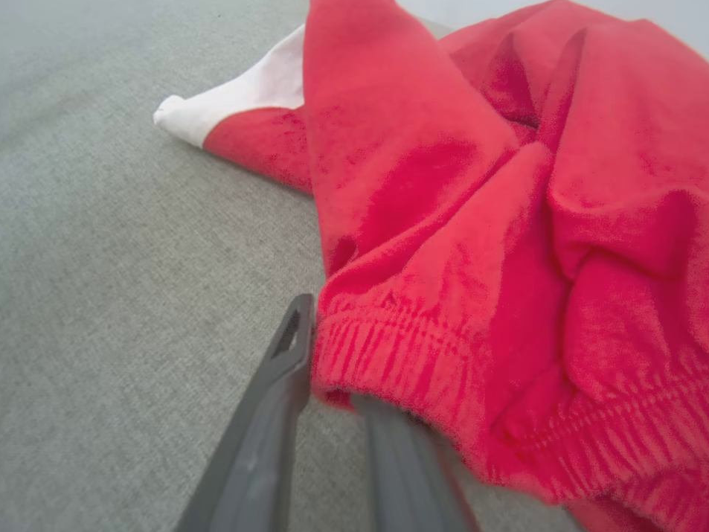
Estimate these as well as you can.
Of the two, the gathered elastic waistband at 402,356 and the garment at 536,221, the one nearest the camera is the gathered elastic waistband.
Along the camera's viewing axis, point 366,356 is 7.3 cm out.
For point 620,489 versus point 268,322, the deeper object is point 268,322.
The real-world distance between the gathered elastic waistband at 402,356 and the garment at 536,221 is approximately 5.3 cm.
